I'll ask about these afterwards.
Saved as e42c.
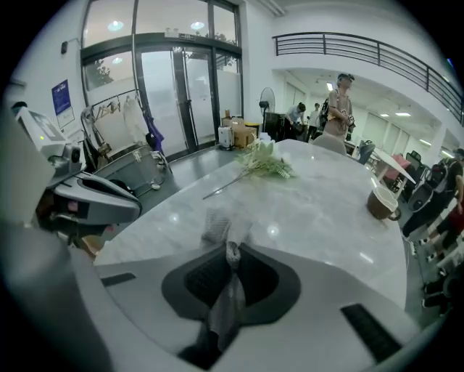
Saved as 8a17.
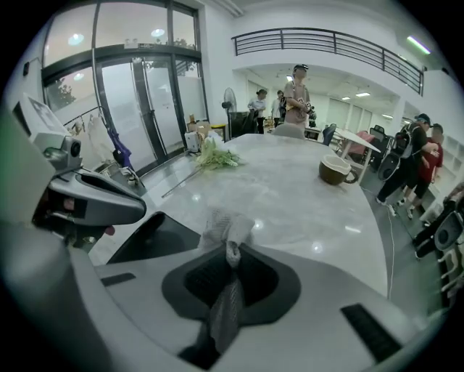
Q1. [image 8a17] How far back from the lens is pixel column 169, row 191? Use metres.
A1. 0.31 m, roughly.

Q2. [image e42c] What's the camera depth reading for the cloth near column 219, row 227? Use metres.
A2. The camera is 0.11 m from the cloth near column 219, row 227.

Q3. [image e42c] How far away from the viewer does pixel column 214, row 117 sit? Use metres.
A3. 2.32 m.

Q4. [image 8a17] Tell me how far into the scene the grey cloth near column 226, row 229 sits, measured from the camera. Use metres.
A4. Maybe 0.11 m.

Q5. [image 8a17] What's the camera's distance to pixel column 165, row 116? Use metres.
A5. That's 1.87 m.

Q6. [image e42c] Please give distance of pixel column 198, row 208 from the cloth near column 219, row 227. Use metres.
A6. The distance is about 0.17 m.

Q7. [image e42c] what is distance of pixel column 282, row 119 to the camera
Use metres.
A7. 2.59 m or so.

